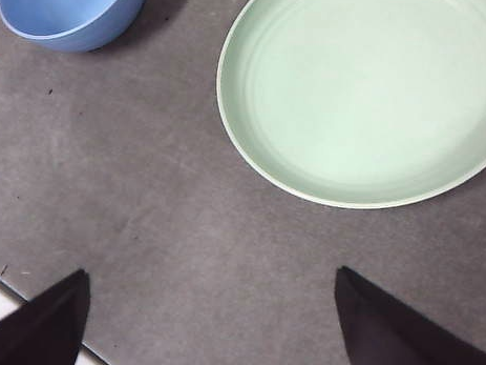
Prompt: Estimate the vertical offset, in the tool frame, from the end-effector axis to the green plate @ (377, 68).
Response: 1.8 cm up

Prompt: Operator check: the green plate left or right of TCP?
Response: right

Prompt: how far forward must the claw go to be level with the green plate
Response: 23.1 cm

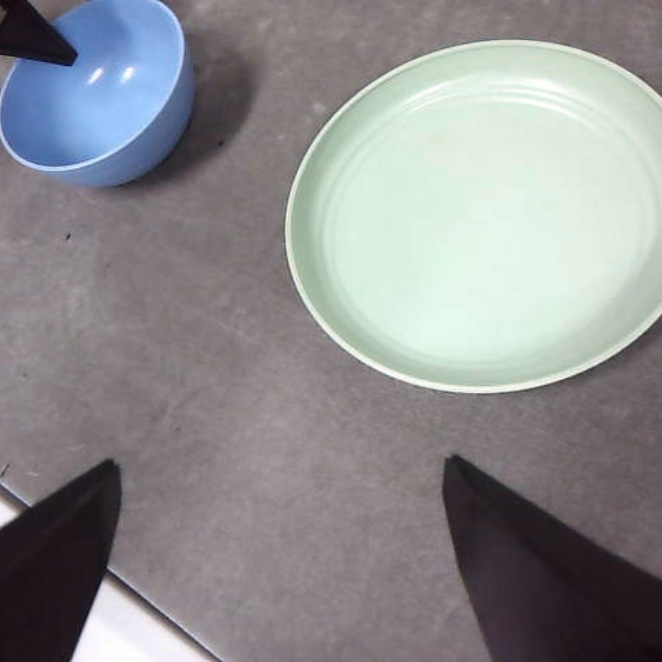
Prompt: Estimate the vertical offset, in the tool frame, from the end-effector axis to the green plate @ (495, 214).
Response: 0.9 cm up

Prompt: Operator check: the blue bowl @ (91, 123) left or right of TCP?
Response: left

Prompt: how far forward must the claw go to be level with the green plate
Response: 23.0 cm

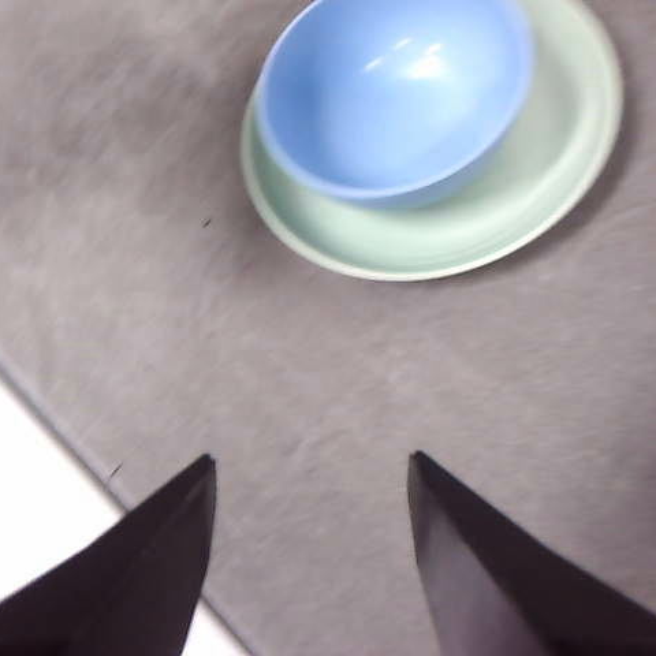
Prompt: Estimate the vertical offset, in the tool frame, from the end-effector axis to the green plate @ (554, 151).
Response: 4.1 cm up

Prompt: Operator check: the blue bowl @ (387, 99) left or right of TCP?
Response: right

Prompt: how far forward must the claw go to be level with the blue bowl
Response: 28.0 cm

